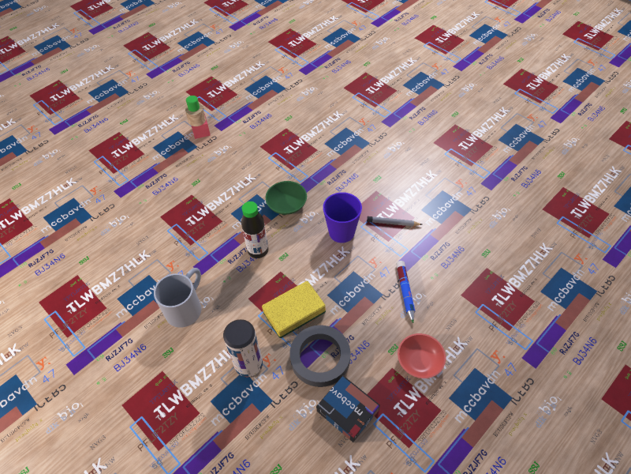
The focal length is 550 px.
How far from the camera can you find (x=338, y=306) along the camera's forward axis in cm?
108.3

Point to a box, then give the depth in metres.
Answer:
[348,408], 0.935 metres

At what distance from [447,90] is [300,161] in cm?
45.9

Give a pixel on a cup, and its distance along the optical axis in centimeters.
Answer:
(341, 212), 117.7 centimeters

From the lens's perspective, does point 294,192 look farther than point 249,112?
No

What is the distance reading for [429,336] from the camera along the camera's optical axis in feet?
3.33

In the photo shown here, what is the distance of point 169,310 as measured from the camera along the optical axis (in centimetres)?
100.7

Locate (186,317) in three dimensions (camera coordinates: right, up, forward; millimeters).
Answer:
(-246, -154, 1043)

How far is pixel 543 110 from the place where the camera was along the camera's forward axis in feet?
4.57

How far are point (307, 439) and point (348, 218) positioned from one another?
468 mm

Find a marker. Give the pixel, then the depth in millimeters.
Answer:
(393, 221), 1187 millimeters

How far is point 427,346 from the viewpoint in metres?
1.02

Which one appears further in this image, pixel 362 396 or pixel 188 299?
pixel 188 299

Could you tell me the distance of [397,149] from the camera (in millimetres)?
1327

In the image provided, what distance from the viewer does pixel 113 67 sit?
154.2cm

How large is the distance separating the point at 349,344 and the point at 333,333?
3.7cm

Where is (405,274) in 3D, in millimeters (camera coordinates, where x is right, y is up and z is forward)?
(180, -75, 1102)

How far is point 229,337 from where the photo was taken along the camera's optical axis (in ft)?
2.96

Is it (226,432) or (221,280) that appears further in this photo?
(221,280)

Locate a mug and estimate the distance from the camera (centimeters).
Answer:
[176, 295], 109.4 centimeters

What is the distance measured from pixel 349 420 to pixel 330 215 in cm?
43.1
